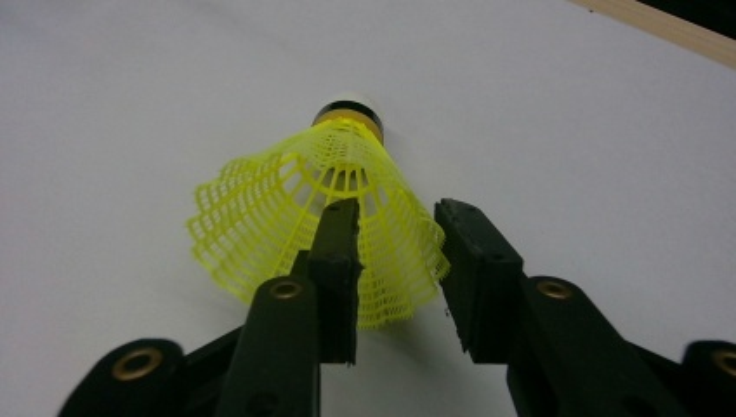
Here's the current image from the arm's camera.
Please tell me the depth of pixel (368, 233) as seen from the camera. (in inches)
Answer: 4.3 inches.
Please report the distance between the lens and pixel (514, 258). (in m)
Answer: Roughly 0.072 metres from the viewpoint.
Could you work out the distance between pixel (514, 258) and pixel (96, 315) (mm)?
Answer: Estimated: 121 millimetres.
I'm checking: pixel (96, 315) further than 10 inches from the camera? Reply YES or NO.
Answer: NO
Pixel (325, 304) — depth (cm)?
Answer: Around 7.3 centimetres.
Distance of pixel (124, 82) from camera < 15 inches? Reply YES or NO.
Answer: YES
